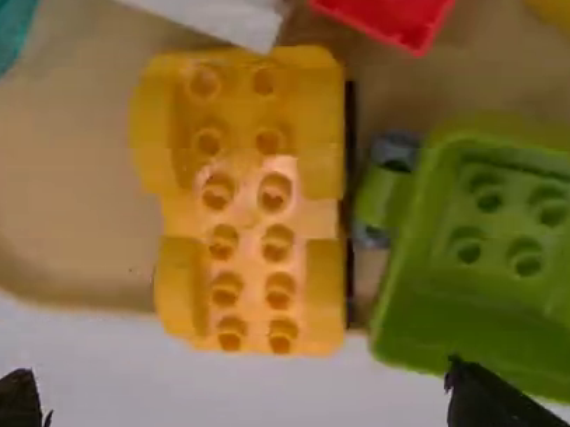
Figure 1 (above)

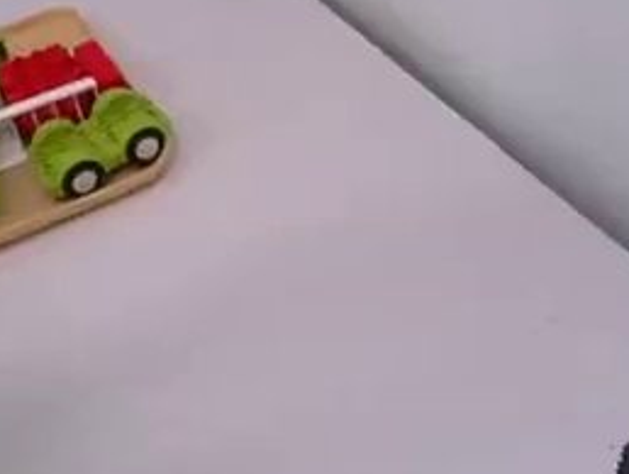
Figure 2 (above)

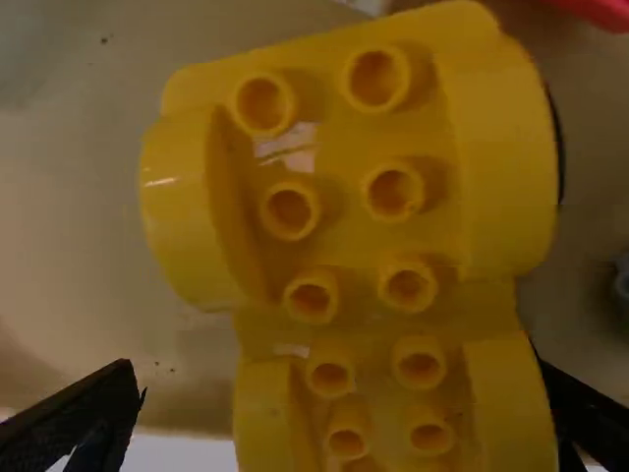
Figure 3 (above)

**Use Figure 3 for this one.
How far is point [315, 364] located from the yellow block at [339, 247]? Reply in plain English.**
About 0.8 inches, straight-line.

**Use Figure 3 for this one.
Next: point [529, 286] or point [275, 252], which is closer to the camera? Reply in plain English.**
Going with point [275, 252].

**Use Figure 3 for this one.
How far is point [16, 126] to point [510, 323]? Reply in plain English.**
About 4.3 inches.

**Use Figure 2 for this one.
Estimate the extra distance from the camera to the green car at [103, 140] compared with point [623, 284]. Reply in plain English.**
Depth difference is 3.6 inches.

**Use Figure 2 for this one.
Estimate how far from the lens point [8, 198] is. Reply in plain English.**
Roughly 25.1 inches.

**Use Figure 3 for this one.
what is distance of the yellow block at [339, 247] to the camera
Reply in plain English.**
It's roughly 2.4 inches from the lens.

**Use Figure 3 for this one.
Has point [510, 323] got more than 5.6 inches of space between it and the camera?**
No

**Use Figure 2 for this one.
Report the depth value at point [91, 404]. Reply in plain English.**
Roughly 20.2 inches from the viewpoint.

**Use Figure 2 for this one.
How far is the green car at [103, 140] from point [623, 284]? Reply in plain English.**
The distance is about 12.8 inches.

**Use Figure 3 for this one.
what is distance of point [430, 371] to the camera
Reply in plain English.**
The depth is 2.6 inches.

